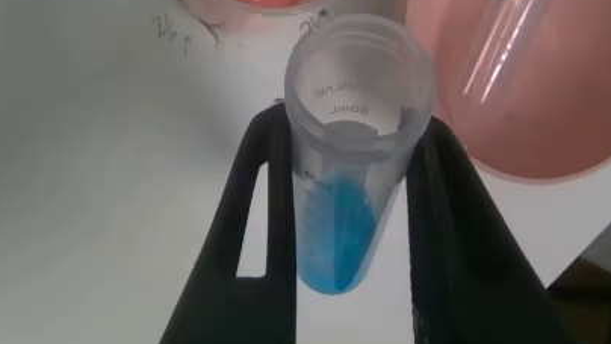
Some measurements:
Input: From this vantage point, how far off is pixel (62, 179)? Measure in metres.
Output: 0.254
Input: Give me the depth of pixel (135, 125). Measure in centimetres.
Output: 25.7
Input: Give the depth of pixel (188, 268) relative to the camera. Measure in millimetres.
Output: 278
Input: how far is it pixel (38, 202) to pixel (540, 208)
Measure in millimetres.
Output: 301
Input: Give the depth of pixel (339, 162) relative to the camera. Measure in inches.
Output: 4.2
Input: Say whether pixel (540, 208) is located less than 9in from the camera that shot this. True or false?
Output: false
